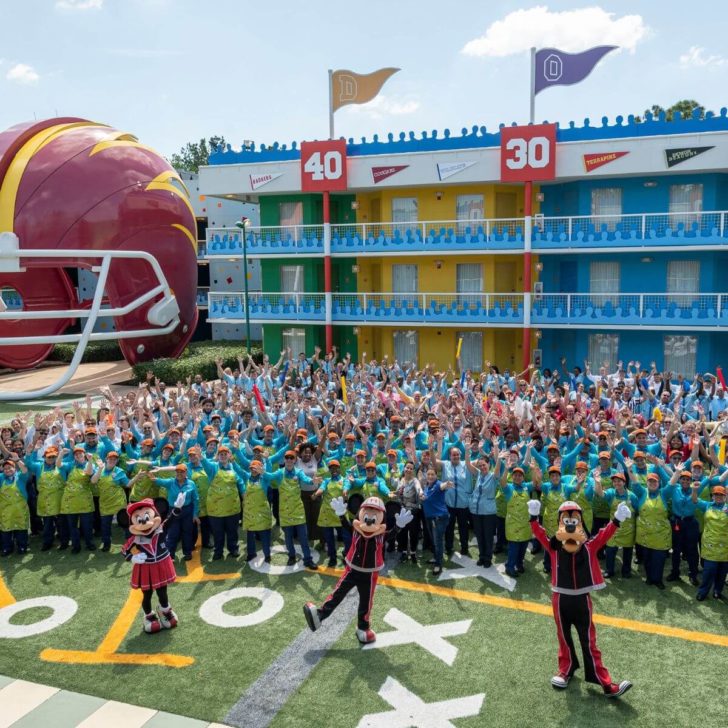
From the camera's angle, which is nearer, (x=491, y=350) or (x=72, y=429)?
(x=72, y=429)

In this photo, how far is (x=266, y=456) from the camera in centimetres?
1003

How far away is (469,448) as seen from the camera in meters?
9.59

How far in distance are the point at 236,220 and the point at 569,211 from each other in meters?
16.8

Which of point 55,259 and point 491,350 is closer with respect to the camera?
point 55,259

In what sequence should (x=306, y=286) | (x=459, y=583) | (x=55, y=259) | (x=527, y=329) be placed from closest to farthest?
(x=459, y=583)
(x=55, y=259)
(x=527, y=329)
(x=306, y=286)

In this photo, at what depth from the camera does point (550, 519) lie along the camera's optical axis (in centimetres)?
903

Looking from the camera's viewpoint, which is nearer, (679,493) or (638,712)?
(638,712)

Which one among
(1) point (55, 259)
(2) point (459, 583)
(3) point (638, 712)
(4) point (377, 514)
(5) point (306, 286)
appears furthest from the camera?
(5) point (306, 286)

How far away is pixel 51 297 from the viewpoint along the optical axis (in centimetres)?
2270

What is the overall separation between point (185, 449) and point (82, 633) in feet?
11.2

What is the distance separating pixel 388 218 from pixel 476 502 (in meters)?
17.1

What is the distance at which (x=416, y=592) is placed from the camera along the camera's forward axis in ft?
28.5

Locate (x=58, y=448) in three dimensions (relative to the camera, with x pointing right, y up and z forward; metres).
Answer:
(-4.71, -1.30, 10.77)

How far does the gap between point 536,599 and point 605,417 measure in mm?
4671

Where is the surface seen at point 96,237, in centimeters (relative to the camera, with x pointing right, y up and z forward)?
(-772, 365, 2017)

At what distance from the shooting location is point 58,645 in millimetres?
7555

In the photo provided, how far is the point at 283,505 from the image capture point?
935cm

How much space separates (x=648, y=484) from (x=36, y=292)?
65.7 feet

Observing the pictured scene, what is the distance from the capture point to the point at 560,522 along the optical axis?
22.4 feet

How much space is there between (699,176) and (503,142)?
599 centimetres

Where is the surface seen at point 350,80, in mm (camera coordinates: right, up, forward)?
(-470, 9863, 24328)

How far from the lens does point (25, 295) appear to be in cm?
2222
